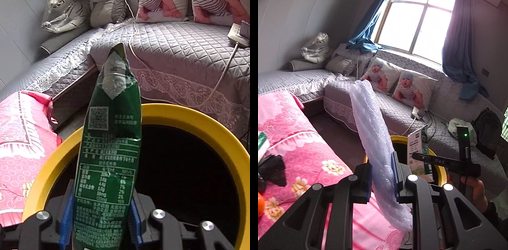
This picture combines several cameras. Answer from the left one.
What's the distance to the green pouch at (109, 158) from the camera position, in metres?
approximately 0.094 metres
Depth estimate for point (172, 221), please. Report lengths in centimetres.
approximately 7.1 centimetres
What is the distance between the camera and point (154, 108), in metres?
approximately 0.209 metres
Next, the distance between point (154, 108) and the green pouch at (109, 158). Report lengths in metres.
approximately 0.130 metres
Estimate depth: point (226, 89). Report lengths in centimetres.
approximately 40.3 centimetres
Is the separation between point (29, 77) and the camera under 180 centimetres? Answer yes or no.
yes
